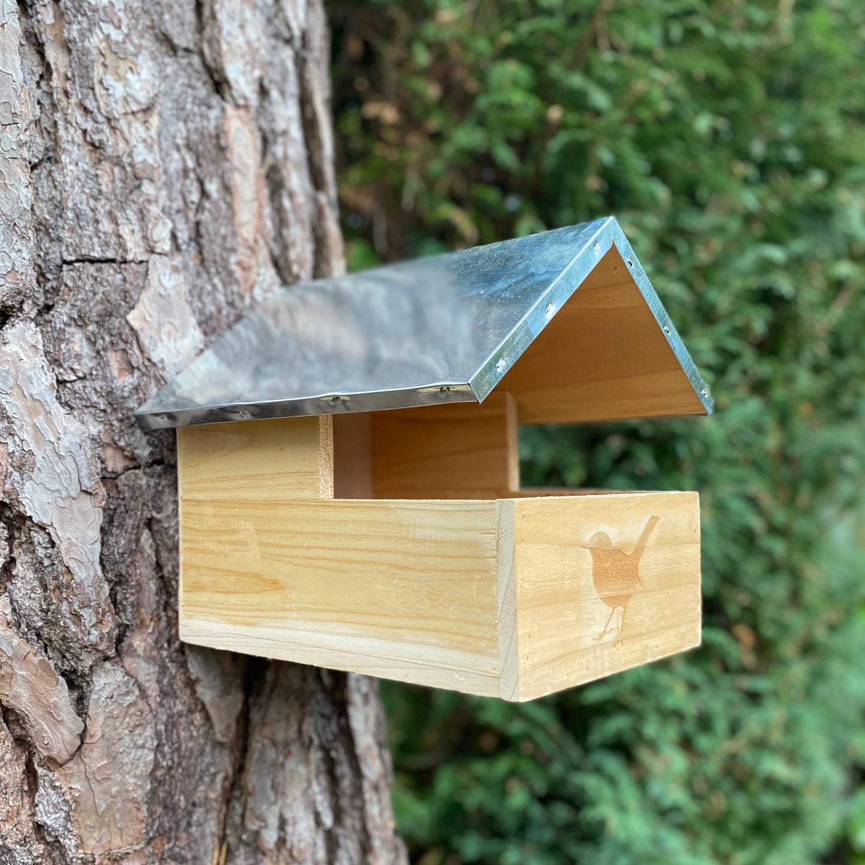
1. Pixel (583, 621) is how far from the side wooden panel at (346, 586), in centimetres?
Just about 12.6cm.
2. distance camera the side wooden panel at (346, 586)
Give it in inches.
Approximately 26.4in.
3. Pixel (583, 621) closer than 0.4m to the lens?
No
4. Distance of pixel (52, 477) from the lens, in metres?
Roughly 0.727m.
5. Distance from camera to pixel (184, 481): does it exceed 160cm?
No
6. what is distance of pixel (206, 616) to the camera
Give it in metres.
It's about 0.742m away.
